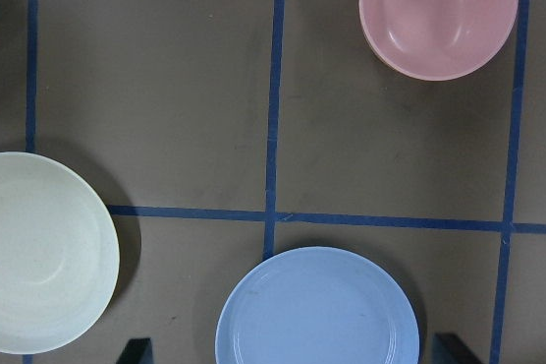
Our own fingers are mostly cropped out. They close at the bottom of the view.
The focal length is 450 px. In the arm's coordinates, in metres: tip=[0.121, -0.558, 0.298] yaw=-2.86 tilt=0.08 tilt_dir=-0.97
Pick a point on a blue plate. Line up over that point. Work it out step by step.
Blue plate: at (317, 333)
Going straight down, the gripper lands at: (276, 232)
Offset right in the picture ≈ 0.041 m
Offset up in the picture ≈ -0.107 m
Picture right, in the arm's axes = (cos(yaw), sin(yaw)) = (cos(-2.86), sin(-2.86)) = (-0.961, -0.278)
Picture up, in the arm's axes = (-sin(yaw), cos(yaw)) = (0.278, -0.961)
Move = offset right × picture right + offset up × picture up = 0.041 × (-0.961, -0.278) + (-0.107) × (0.278, -0.961) = (-0.069, 0.091) m
New position = tip + move = (0.121, -0.558) + (-0.069, 0.091) = (0.052, -0.467) m
Distance to move = √((-0.069)² + 0.091²) = 0.114 m
Lined up before moving (within 0.02 m)? 0.114 ≥ 0.02, so no
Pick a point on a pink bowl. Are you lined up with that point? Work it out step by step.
Pink bowl: at (437, 4)
Going straight down, the gripper lands at: (276, 232)
Offset right in the picture ≈ 0.158 m
Offset up in the picture ≈ 0.218 m
Picture right, in the arm's axes = (cos(yaw), sin(yaw)) = (cos(-2.86), sin(-2.86)) = (-0.961, -0.278)
Picture up, in the arm's axes = (-sin(yaw), cos(yaw)) = (0.278, -0.961)
Move = offset right × picture right + offset up × picture up = 0.158 × (-0.961, -0.278) + 0.218 × (0.278, -0.961) = (-0.091, -0.253) m
New position = tip + move = (0.121, -0.558) + (-0.091, -0.253) = (0.030, -0.811) m
Distance to move = √((-0.091)² + (-0.253)²) = 0.269 m
Lined up (within 0.02 m)? 0.269 ≥ 0.02, so no
